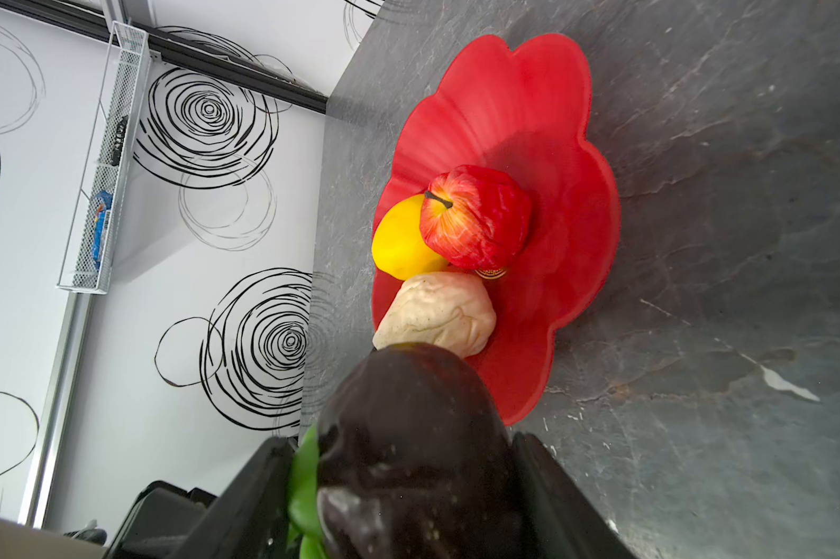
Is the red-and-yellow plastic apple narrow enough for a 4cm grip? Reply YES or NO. NO.
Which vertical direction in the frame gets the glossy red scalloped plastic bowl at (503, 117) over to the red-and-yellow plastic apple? Down.
